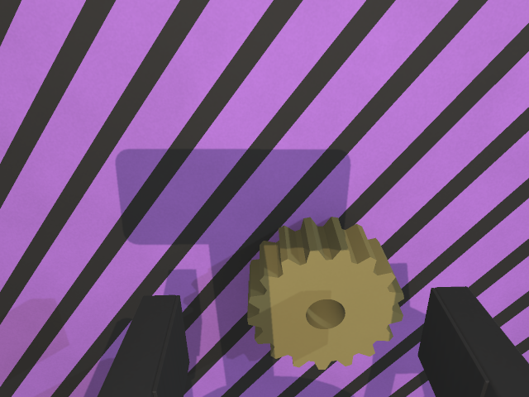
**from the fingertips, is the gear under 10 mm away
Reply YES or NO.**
NO.

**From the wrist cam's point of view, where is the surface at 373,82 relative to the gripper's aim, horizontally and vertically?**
Right by 22 mm, then up by 52 mm.

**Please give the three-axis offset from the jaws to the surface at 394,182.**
Right by 32 mm, then up by 21 mm, then forward by 42 mm.

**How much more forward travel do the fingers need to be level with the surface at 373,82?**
42 mm.

